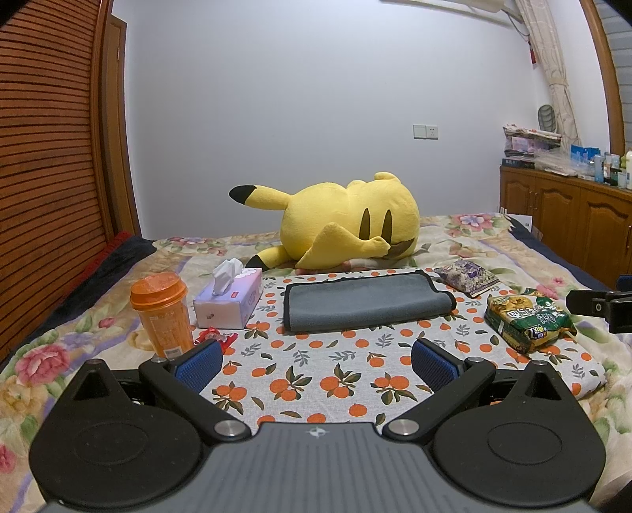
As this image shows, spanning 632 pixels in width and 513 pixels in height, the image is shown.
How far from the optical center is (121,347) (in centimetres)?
44.0

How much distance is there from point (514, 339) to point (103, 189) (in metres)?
1.146

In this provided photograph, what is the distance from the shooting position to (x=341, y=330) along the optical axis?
0.470 m

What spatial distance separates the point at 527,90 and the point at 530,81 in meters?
0.105

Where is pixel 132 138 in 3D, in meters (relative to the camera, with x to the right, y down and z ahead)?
(-1.274, -0.921, 1.556)

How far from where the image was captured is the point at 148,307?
317mm

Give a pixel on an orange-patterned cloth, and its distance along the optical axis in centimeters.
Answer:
[316,379], 36.3 centimeters

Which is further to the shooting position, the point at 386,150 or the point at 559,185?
the point at 386,150

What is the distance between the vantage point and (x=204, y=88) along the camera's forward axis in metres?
1.478

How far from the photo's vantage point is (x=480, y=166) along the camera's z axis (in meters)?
1.697

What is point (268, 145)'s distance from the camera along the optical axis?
1647 mm

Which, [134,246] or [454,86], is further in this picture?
[454,86]

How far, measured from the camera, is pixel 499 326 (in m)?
0.403

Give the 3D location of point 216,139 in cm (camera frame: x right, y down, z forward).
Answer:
(-63.7, -83.1, 161.2)

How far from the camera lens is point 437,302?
47.9cm

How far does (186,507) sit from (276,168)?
181.5cm

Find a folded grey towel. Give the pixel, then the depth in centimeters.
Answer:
(365, 302), 51.7 centimeters

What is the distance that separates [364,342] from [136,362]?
382 mm

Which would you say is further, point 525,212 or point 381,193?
point 525,212
